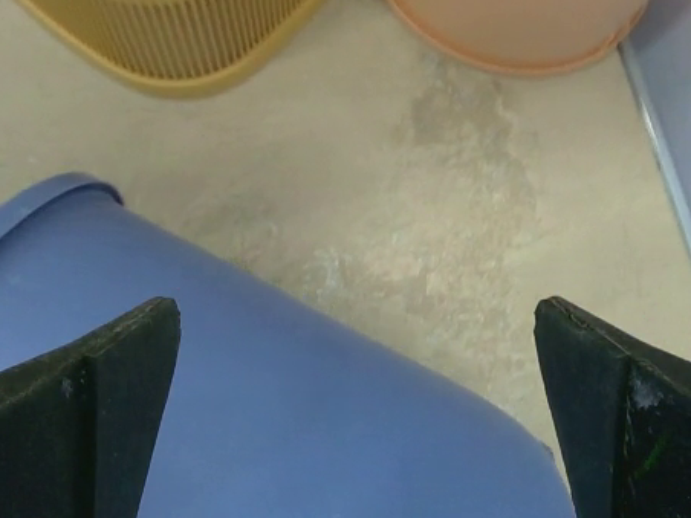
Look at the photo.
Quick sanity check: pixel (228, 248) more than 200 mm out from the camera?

Yes.

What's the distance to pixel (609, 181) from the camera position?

Around 454 mm.

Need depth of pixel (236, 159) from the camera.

Around 431 mm.

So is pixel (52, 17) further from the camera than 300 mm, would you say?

Yes.

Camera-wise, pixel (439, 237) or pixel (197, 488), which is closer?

Pixel (197, 488).

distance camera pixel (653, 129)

Around 466 mm.

